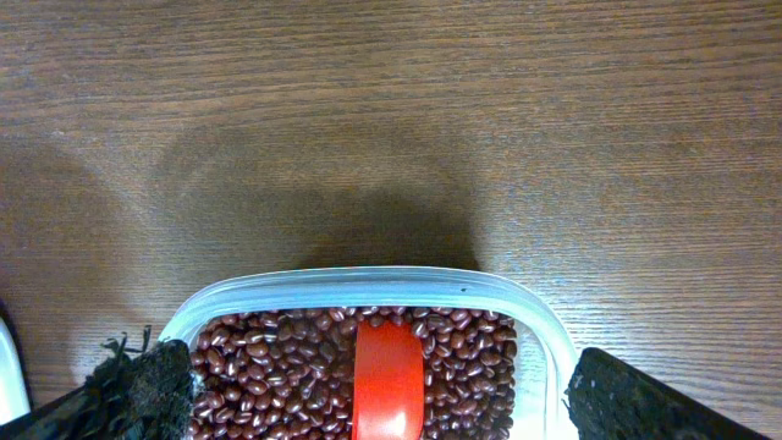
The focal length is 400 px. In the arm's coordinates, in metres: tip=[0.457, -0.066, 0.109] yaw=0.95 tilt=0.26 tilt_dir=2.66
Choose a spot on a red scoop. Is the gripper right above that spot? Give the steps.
Red scoop: at (389, 359)
Where the gripper would land: (392, 297)
Gap right in the image ≈ -0.002 m
Gap up in the image ≈ -0.033 m
Image right, in the arm's axes = (cos(yaw), sin(yaw)) = (cos(0.95), sin(0.95)) = (0.582, 0.813)
Image up, in the arm's axes = (-sin(yaw), cos(yaw)) = (-0.813, 0.582)
Move = gap right × image right + gap up × image up = -0.002 × (0.582, 0.813) + (-0.033) × (-0.813, 0.582) = (0.026, -0.021) m
Goal = tip + move = (0.457, -0.066) + (0.026, -0.021) = (0.483, -0.087) m
Distance to move = √(0.026² + (-0.021)²) = 0.033 m
Lined up (within 0.02 m)? 0.033 ≥ 0.02, so no
